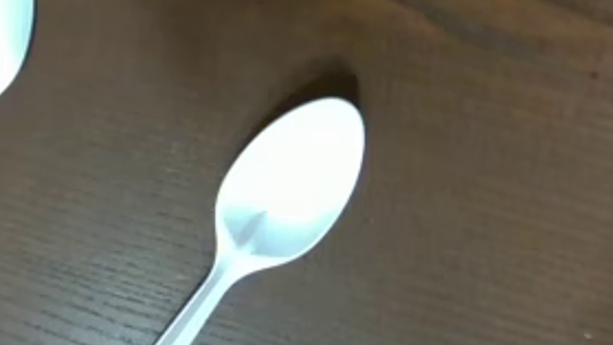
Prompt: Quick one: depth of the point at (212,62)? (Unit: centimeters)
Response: 23.8 centimeters.

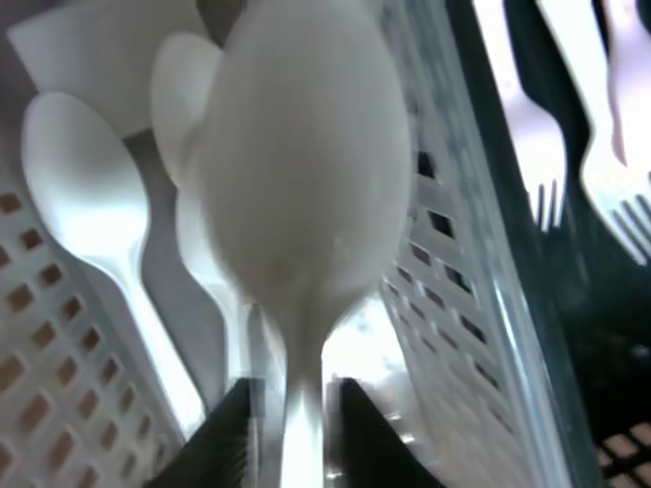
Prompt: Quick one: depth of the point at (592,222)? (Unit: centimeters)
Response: 18.7 centimeters.

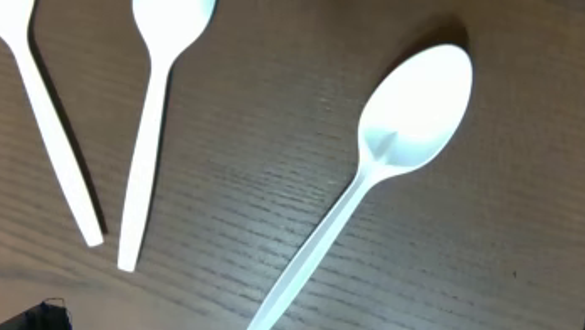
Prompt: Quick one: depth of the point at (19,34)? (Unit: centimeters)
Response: 25.7 centimeters.

